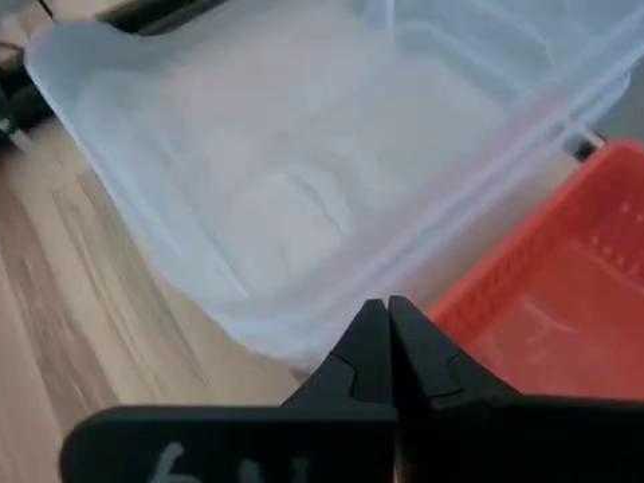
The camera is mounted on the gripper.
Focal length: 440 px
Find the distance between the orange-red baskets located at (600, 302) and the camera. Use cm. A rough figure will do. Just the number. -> 25
